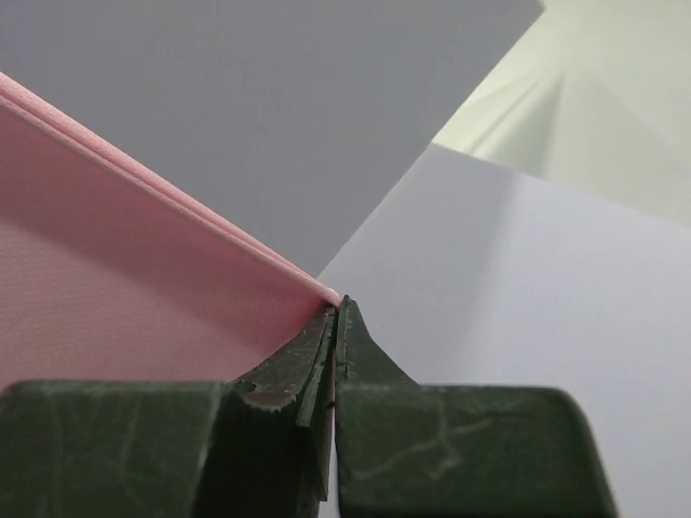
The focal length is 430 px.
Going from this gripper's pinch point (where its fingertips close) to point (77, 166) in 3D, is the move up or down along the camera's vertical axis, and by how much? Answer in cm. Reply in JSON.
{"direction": "up", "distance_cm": 4.0}

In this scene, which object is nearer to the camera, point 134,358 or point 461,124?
point 134,358

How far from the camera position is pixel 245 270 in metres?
0.130

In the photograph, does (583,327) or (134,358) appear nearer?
(134,358)

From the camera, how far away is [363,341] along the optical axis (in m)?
0.103

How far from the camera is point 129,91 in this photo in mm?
556

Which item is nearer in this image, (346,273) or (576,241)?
(576,241)

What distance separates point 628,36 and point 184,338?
1.256 meters

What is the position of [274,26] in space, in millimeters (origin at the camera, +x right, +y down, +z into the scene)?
(-119, -347, 635)

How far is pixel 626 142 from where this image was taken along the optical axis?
0.859 metres

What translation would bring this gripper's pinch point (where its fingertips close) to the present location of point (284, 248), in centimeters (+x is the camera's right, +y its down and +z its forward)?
(-12.8, -3.4, 67.1)

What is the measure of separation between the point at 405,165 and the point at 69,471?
0.940 meters

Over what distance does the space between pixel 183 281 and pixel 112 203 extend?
1.15 inches

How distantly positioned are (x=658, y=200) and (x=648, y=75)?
348 millimetres

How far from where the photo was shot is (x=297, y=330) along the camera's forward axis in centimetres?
14.2

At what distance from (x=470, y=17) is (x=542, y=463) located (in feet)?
3.322

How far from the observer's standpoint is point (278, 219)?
0.782m

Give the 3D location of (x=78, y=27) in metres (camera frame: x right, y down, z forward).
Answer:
(-0.328, -0.274, 0.501)

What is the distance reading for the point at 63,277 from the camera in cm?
11.1

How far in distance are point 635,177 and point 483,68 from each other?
0.401m

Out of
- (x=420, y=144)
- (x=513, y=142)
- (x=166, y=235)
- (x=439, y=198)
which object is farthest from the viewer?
(x=513, y=142)

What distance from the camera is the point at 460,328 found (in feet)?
2.192

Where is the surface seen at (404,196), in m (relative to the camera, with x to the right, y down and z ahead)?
(0.106, -0.125, 0.888)

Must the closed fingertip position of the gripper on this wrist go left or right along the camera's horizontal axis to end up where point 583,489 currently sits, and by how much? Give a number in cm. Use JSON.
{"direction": "right", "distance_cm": 2.1}

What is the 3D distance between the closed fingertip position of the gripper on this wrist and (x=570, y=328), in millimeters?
534

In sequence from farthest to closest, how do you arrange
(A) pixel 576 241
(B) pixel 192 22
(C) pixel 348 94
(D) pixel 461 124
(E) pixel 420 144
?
(D) pixel 461 124, (E) pixel 420 144, (C) pixel 348 94, (A) pixel 576 241, (B) pixel 192 22

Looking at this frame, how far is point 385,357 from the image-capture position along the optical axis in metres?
0.094
